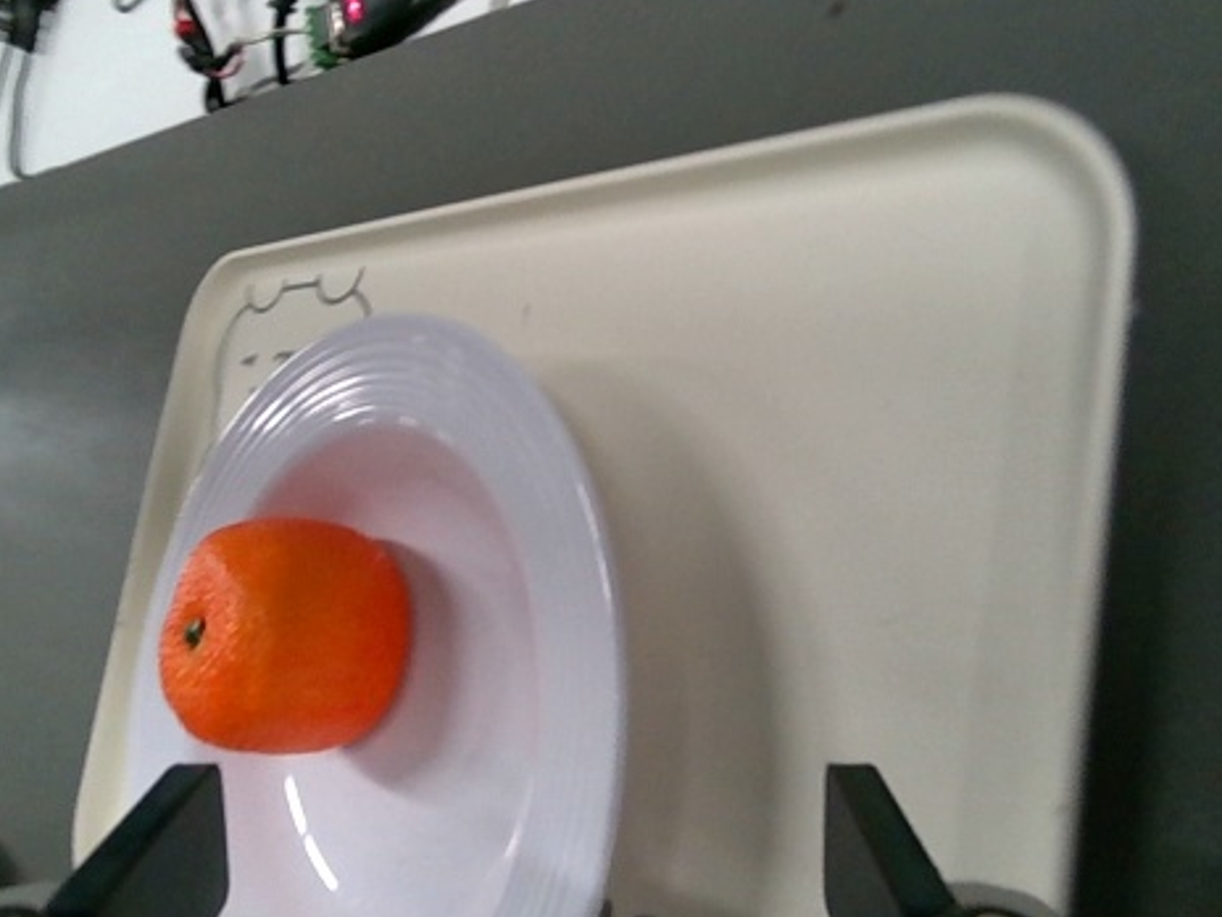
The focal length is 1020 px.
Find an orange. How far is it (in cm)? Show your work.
Pixel: (280, 636)
Endpoints: (161, 636), (412, 636)
Apparent size = 412 - 161 = 251 px
Actual size: about 7.1 cm
Distance = focal length * actual size / apparent size = 1020 * 7.1 / 251 = 28.9 cm
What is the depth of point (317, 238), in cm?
38.6
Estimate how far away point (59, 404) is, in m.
0.560
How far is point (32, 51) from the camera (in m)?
0.765
